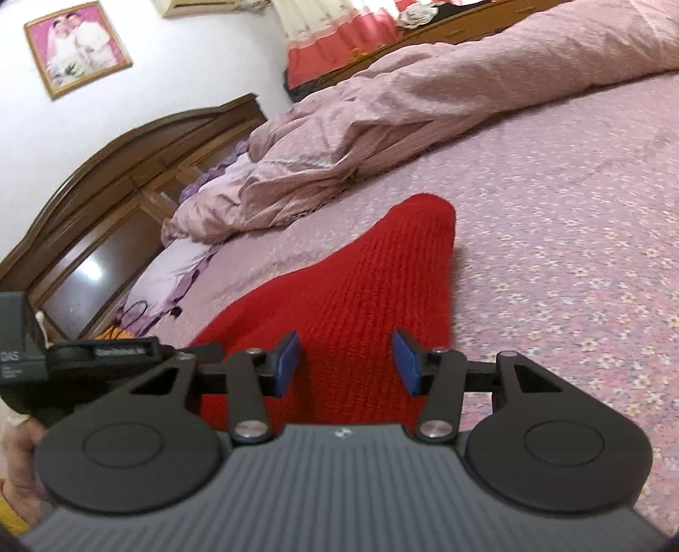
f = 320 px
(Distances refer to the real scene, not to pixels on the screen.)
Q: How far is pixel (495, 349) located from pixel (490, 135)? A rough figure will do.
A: Approximately 17 in.
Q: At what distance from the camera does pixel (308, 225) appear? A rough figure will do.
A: Approximately 25 in.
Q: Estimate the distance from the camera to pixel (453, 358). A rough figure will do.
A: Approximately 4 in.
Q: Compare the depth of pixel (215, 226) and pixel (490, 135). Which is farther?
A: Pixel (215, 226).
